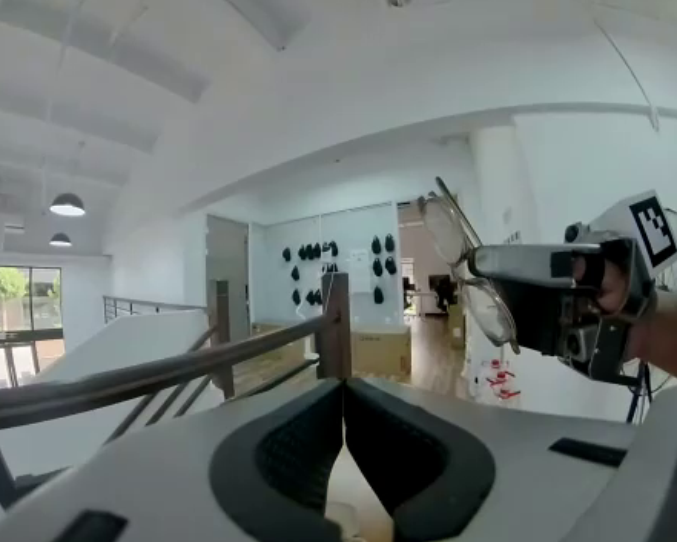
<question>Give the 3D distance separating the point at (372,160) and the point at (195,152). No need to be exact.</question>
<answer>2.44 metres</answer>
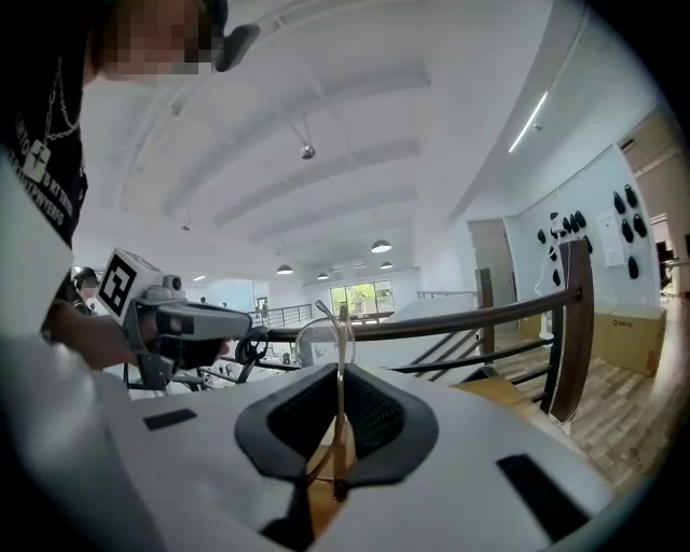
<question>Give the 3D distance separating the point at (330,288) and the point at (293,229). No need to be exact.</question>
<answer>2.43 metres</answer>
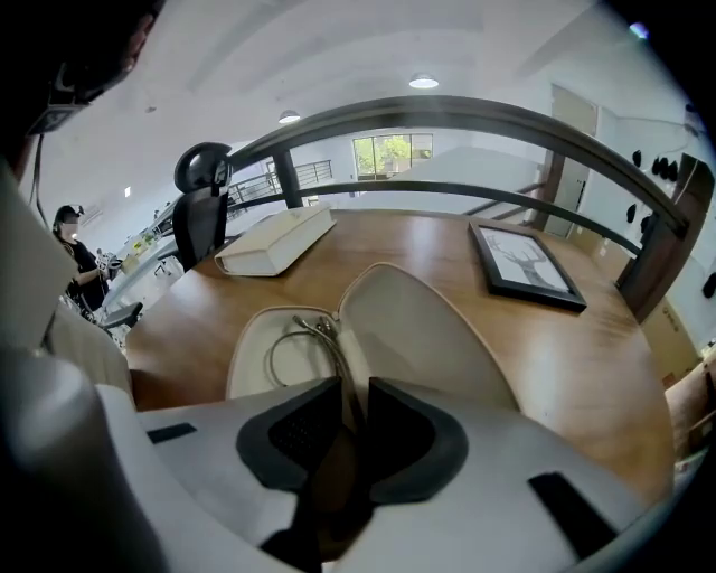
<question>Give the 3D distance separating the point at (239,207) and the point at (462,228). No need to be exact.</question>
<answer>0.95 metres</answer>
